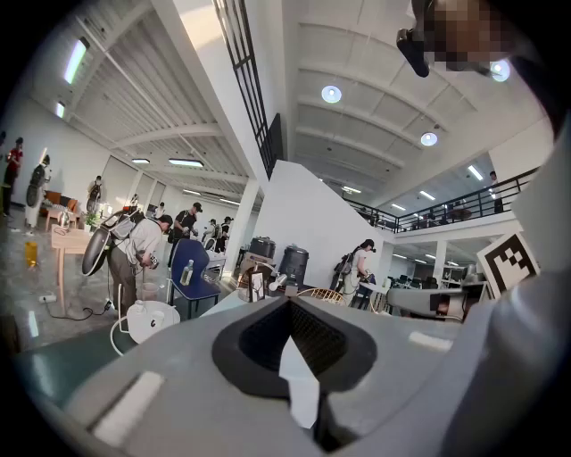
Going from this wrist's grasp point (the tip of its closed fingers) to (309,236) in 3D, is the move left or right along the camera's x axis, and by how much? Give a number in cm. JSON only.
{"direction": "right", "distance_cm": 59.7}

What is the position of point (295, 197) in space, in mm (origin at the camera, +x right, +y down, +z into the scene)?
(264, -902, 3749)

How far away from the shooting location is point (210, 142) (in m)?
2.199

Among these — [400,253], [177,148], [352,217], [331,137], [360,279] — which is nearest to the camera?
[360,279]

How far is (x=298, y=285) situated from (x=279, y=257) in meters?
0.914

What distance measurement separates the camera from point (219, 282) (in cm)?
231.8

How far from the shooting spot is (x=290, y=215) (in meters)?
3.664

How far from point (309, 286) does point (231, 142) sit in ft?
11.500

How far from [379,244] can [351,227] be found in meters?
1.042

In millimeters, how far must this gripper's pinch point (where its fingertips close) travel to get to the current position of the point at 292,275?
2903

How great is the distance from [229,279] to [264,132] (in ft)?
11.496

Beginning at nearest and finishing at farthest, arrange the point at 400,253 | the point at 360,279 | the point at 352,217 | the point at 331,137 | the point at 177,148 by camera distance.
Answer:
the point at 360,279
the point at 177,148
the point at 352,217
the point at 331,137
the point at 400,253

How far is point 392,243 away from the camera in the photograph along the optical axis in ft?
15.337

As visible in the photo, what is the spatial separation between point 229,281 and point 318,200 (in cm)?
304.9

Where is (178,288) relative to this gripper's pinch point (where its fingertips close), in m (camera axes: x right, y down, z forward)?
(-0.924, 0.453, 0.805)

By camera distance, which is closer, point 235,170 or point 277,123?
point 235,170

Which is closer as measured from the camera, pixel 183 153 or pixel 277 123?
pixel 183 153

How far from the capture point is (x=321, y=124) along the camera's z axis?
4206 mm

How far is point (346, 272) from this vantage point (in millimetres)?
1975

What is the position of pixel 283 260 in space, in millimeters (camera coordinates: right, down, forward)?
(-72, 697, 3004)

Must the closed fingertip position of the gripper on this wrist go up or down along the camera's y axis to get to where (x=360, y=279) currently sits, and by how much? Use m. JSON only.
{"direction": "down", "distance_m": 0.753}

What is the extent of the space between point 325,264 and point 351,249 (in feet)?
2.779

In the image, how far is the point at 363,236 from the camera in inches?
139.07

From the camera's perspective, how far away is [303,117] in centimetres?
413.2

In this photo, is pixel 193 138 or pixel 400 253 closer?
pixel 193 138

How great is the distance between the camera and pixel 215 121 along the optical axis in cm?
165.3

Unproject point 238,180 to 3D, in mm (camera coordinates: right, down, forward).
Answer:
(-1316, -1346, 3483)
